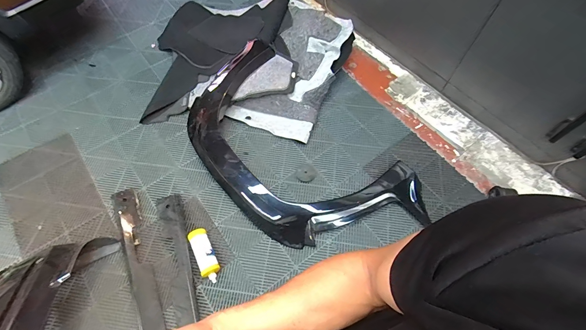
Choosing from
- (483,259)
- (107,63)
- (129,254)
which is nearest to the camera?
(483,259)

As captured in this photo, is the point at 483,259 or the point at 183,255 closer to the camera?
the point at 483,259

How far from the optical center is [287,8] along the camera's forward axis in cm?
176.7

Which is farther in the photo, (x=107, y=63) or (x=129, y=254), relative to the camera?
(x=107, y=63)

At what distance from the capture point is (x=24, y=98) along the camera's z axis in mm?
1701

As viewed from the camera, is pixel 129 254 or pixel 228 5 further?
pixel 228 5

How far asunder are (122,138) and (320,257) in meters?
1.22

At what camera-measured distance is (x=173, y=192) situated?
4.882ft

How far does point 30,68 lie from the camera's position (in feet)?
5.58

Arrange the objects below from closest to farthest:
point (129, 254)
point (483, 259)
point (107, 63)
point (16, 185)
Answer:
point (483, 259)
point (129, 254)
point (16, 185)
point (107, 63)

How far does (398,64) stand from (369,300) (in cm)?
169.1

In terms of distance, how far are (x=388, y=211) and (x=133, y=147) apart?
53.48 inches

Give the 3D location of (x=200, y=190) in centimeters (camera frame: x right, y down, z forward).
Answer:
(-45.6, 12.6, 150.1)

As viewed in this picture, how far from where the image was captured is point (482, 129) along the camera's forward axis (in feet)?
5.22

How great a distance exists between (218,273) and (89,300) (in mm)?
532

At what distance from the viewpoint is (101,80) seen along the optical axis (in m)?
1.75

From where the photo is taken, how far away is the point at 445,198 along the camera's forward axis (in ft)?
4.72

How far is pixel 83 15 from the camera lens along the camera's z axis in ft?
6.59

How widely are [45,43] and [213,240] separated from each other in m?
1.52

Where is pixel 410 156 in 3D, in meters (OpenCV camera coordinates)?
(0.599, -0.042, 1.543)

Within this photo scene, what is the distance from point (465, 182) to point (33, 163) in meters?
2.15

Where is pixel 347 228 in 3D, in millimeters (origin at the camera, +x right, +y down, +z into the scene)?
(253, 294, 1408)

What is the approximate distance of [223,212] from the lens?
1.45 meters
